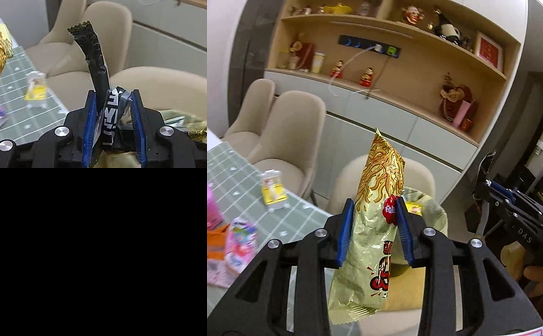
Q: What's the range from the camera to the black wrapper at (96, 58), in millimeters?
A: around 113 millimeters
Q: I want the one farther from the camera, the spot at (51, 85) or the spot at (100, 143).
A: the spot at (51, 85)
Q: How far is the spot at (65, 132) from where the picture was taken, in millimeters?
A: around 83 millimeters
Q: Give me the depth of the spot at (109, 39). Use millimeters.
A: around 968 millimeters
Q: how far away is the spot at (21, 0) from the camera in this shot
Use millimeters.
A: around 1928 millimeters
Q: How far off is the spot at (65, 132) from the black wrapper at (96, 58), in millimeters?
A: around 50 millimeters
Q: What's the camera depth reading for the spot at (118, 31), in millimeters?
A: around 911 millimeters
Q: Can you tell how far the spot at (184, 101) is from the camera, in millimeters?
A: around 415 millimeters
